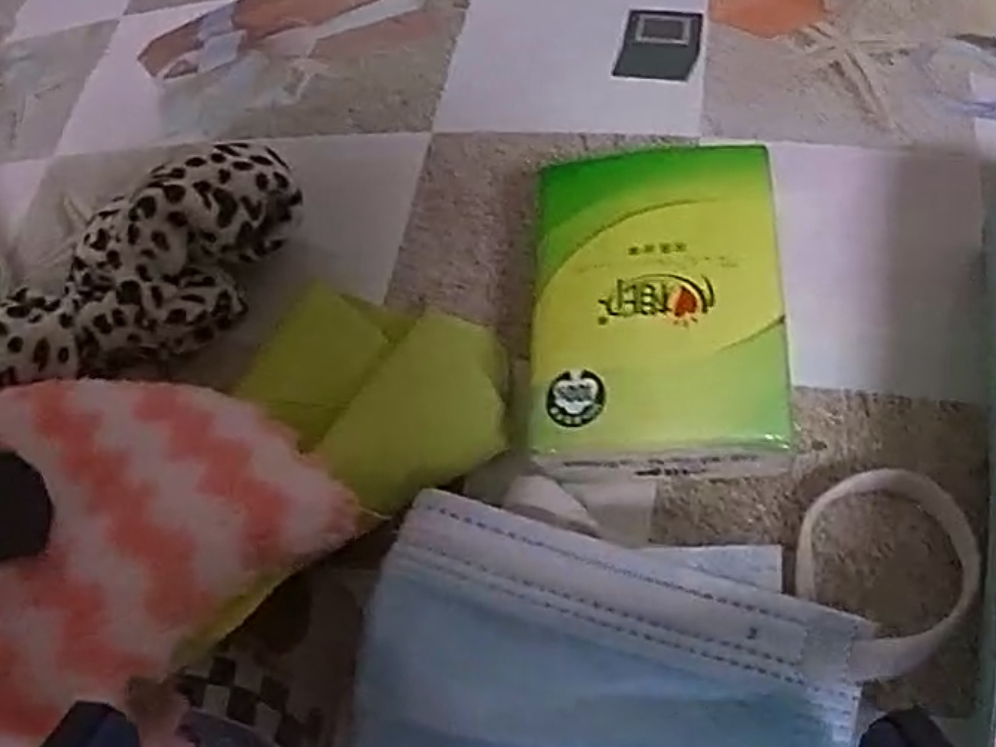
[INFO] the green tissue pack near (660, 310) est. width: 4.6 cm
[INFO] the green tissue pack near (660, 310) z distance from camera: 16.3 cm
[INFO] Euclidean distance the green tissue pack near (660, 310) to the mask near (602, 740): 7.6 cm
